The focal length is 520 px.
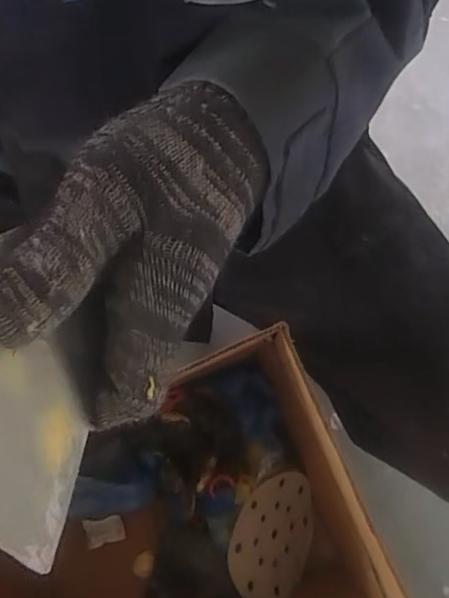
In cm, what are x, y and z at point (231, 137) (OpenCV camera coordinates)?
(0.2, -5.7, 17.8)

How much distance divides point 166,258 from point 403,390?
309 mm

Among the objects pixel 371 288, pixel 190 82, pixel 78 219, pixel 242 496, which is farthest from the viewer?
pixel 242 496

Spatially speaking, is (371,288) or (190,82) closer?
(190,82)

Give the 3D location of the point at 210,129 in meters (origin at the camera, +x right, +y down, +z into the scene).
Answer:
(-0.005, -0.058, 0.174)

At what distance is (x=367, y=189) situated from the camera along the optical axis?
1.349 ft

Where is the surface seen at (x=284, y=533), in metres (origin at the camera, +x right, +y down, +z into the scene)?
(0.070, 0.272, 0.624)

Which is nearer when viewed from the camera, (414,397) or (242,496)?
(414,397)

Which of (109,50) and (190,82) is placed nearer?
(190,82)

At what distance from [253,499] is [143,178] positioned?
502 mm

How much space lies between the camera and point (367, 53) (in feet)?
0.727

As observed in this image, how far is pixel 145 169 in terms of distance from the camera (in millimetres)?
168

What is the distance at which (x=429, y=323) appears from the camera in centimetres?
41.1

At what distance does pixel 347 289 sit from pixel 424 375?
9.3cm

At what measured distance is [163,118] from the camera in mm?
175

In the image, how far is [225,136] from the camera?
177 millimetres

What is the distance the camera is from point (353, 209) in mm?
405

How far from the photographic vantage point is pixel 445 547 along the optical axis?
0.677 metres

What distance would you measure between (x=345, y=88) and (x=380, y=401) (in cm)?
28.3

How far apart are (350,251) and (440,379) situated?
126mm

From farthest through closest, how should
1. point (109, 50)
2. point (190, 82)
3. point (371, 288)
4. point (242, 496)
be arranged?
1. point (242, 496)
2. point (371, 288)
3. point (109, 50)
4. point (190, 82)

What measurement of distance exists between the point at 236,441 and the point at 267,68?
485 millimetres

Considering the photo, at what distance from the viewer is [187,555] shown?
24.71 inches
